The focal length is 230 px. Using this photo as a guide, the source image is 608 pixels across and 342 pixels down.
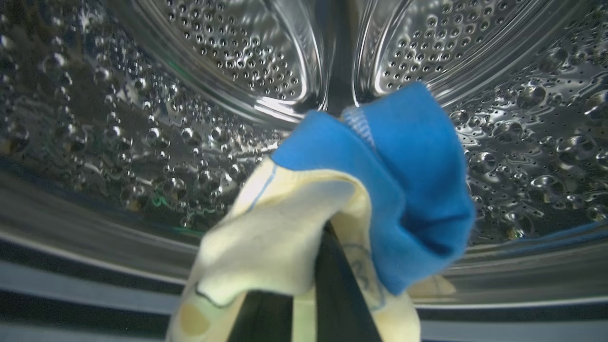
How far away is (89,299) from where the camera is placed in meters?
0.122

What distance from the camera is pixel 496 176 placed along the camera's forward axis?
22.7 centimetres

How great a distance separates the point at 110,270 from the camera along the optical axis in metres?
0.135

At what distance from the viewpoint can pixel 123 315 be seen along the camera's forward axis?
0.426ft

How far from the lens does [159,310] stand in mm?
143

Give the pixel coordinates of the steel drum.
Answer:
(118, 118)

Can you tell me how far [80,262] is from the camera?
0.125 metres

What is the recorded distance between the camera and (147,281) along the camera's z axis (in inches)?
5.73

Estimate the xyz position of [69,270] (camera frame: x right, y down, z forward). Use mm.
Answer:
(-128, 57, 120)

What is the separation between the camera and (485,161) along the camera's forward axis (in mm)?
239
